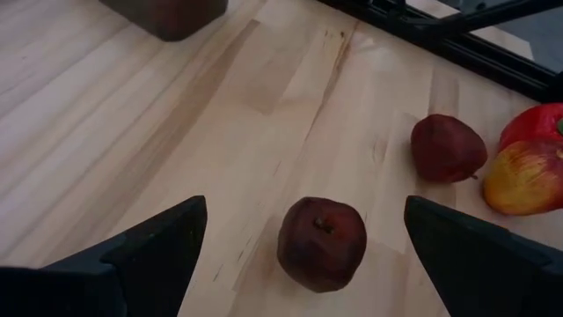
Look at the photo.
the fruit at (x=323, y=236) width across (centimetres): 5.9
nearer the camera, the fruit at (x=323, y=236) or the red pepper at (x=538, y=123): fruit
